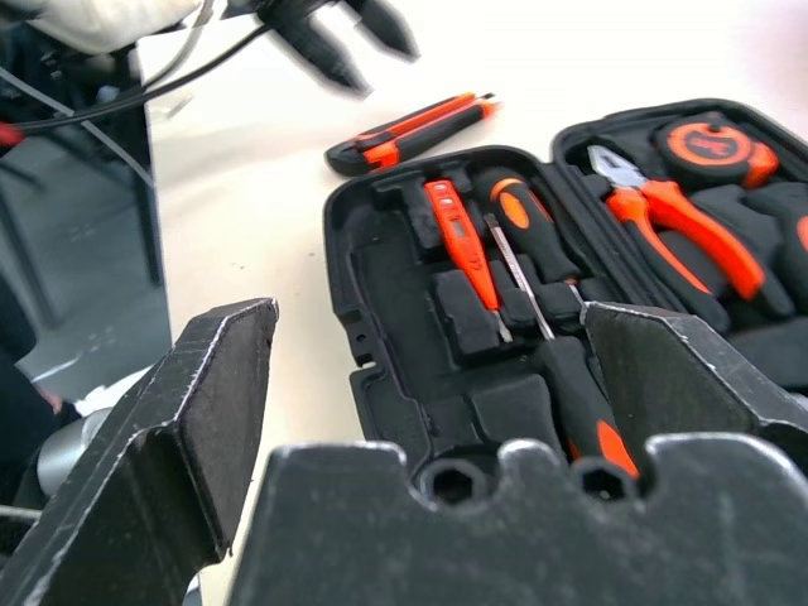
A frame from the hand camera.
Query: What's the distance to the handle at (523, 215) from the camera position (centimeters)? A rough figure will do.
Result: The camera is 28 centimeters from the handle at (523, 215).
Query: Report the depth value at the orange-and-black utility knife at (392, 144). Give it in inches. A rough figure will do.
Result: About 14 inches.
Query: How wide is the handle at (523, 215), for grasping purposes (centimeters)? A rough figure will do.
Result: About 3 centimeters across.
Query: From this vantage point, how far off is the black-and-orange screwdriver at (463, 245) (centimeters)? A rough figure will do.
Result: Depth: 28 centimeters.
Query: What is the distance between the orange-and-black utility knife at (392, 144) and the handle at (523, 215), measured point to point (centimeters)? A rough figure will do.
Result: My estimate is 12 centimeters.
